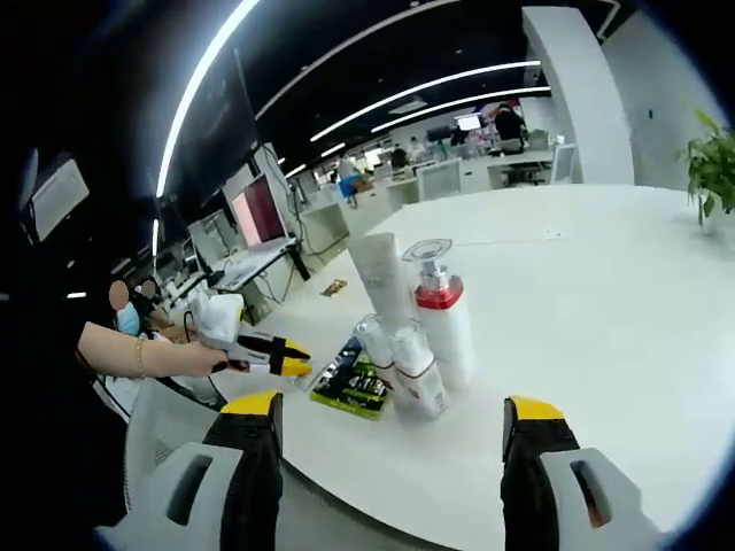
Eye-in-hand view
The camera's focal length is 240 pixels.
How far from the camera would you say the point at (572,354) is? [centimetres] That's 21.8 centimetres.
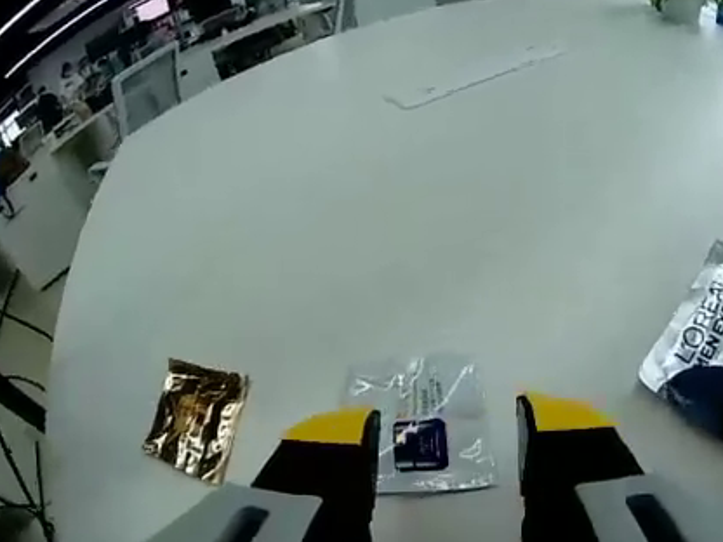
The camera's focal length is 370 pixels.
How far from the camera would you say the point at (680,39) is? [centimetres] That's 39.4 centimetres.
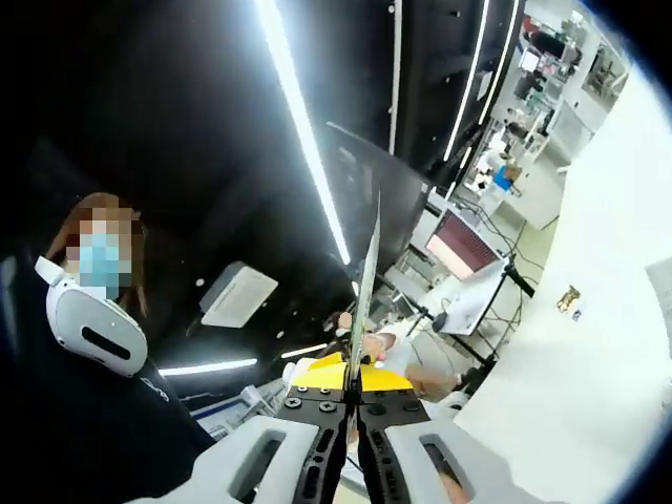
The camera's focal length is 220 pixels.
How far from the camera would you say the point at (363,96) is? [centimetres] That's 224.6 centimetres.
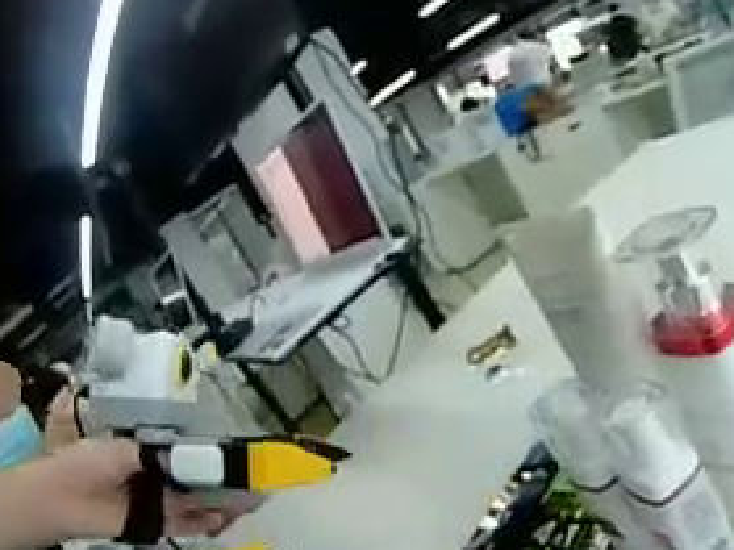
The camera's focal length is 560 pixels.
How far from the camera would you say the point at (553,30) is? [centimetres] That's 497.2 centimetres.
